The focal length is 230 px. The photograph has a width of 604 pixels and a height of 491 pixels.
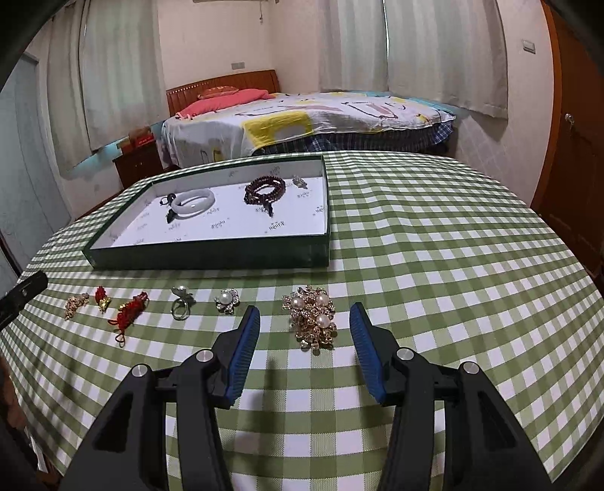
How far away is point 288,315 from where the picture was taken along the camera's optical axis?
0.17 m

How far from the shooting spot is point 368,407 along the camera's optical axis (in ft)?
0.36

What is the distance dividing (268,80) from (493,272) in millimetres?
3062

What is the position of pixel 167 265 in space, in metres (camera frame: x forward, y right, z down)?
(0.210, -0.143, 0.013)

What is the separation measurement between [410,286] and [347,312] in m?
0.06

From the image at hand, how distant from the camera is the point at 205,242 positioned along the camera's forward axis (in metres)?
0.18

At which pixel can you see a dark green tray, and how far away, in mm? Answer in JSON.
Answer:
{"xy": [211, 257], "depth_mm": 197}

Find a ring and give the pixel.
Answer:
(181,302)

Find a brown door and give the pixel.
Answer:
[574, 125]

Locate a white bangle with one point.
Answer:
(193, 202)

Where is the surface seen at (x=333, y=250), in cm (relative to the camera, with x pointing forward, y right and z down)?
(21.8, 2.6, -0.3)

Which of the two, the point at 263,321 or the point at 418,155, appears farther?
the point at 418,155

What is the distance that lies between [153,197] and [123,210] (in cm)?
8.3

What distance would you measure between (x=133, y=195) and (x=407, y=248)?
25.16 inches

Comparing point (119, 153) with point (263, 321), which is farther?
point (119, 153)

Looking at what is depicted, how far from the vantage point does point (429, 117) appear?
1.01 metres

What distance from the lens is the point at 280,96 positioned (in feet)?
6.78

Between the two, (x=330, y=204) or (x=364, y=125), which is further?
(x=364, y=125)

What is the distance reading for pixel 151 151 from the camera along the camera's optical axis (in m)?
1.64

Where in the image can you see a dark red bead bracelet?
(264,191)

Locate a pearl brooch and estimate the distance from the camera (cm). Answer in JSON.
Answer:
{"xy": [227, 300], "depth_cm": 17.4}

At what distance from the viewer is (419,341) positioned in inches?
5.40

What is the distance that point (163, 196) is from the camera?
37.5 cm
